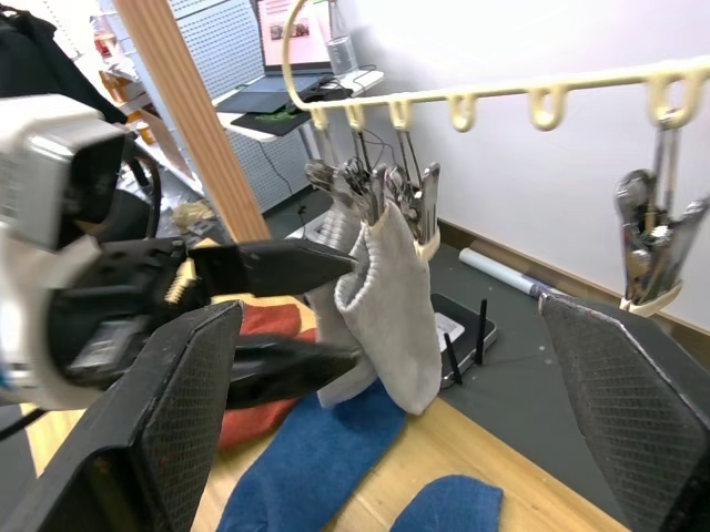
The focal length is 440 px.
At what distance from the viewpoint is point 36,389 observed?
0.473 ft

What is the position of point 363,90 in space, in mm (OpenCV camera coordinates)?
(16, -447, 1122)

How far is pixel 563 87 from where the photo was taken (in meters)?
0.167

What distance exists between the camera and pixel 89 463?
0.056 metres

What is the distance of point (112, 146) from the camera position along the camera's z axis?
5.81 inches

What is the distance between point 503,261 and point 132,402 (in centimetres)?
130.1

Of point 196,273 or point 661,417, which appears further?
point 196,273

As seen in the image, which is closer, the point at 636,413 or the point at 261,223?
the point at 636,413

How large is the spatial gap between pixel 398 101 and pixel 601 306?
0.177 m

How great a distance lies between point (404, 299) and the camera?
0.301m

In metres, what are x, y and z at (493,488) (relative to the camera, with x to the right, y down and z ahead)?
(0.096, 0.159, 0.303)

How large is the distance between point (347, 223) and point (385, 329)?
0.086 metres

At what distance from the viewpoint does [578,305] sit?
0.090m

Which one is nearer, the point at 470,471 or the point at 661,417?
the point at 661,417

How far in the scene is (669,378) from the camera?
0.208ft

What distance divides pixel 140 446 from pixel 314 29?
4.533ft

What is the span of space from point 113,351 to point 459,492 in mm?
259

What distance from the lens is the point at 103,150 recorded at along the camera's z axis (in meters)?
0.143

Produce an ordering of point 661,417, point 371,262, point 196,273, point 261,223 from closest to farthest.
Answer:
point 661,417
point 196,273
point 371,262
point 261,223

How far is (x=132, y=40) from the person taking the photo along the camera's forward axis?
438mm

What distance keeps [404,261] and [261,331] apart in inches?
9.84

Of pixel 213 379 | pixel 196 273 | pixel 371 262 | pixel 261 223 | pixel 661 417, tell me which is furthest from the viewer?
pixel 261 223

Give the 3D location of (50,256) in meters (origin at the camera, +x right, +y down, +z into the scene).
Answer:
(-0.108, -0.002, 0.150)
